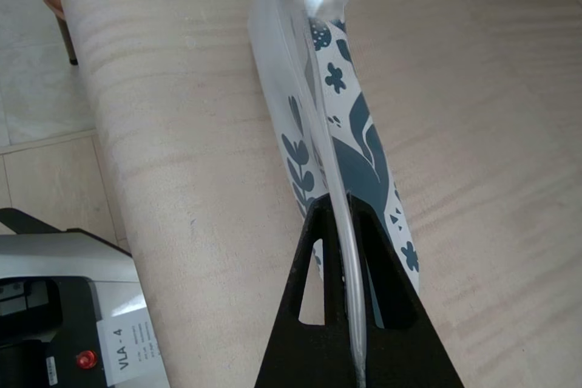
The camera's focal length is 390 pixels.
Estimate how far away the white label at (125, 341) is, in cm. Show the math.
Real size ~ 10.3 cm
Endpoints: (118, 315), (136, 376)
Size in the image = sqrt((136 - 118)**2 + (376 - 315)**2) = 64 px
Distance from the camera = focal length * real size / size in the image = 390 * 10.3 / 64 = 62.8 cm
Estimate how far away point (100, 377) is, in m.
0.61
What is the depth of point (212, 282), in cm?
16.9
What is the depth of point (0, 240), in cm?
66.2
